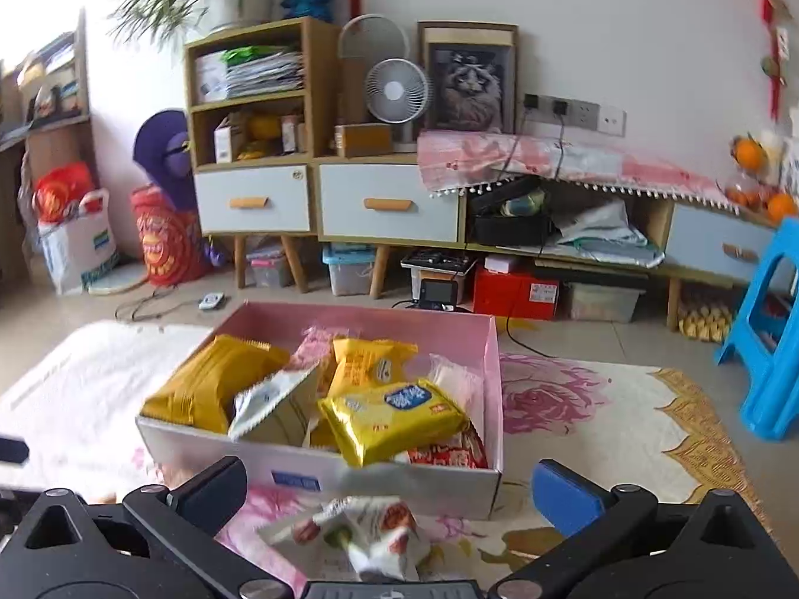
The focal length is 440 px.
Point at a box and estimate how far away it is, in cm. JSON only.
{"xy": [505, 295], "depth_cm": 114.9}
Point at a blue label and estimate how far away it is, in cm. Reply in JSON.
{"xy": [284, 479], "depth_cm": 27.1}
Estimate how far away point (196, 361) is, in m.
0.31
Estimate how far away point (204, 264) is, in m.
1.44
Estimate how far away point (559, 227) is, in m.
1.05
